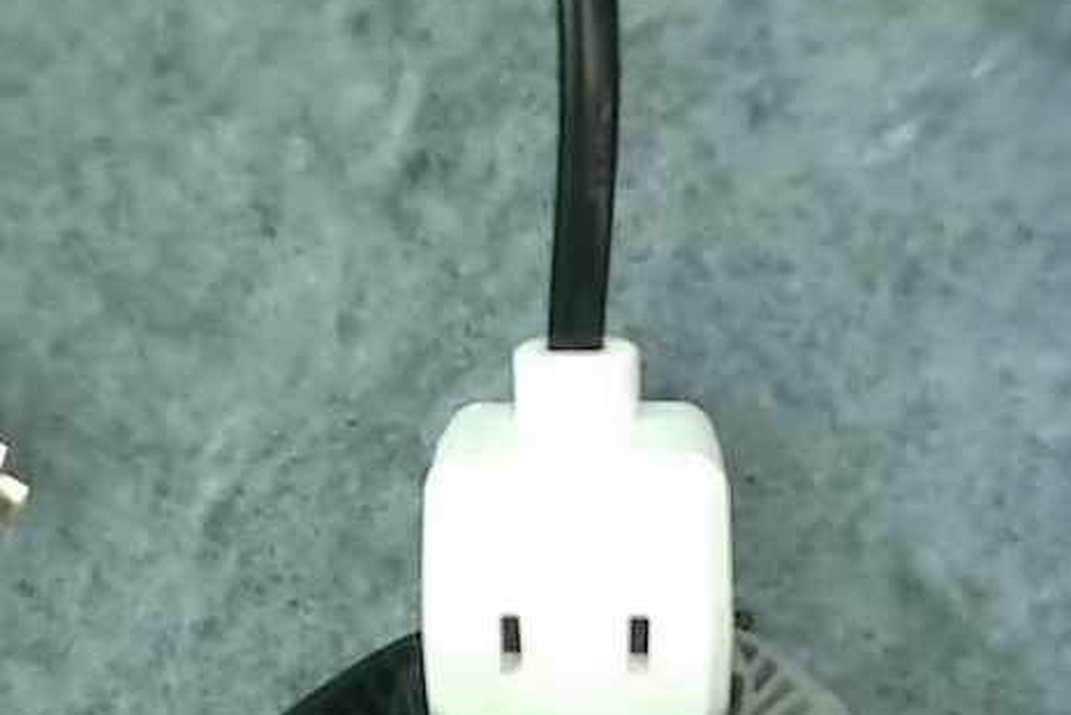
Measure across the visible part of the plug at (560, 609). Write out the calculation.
Physical span ≈ 3.1 cm
Opposite edges: (422, 609), (732, 609)
Span in pixels = 732 - 422 = 310 px
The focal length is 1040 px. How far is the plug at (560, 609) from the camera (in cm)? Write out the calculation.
Depth = focal length · physical span / span in pixels = 1040 · 3.1 / 310 = 10.4 cm
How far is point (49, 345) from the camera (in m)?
0.118
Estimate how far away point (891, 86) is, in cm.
10.2
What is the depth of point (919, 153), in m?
0.104
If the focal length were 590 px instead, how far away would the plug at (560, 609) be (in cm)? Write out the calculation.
Depth = focal length · physical span / span in pixels = 590 · 3.1 / 310 = 5.9 cm
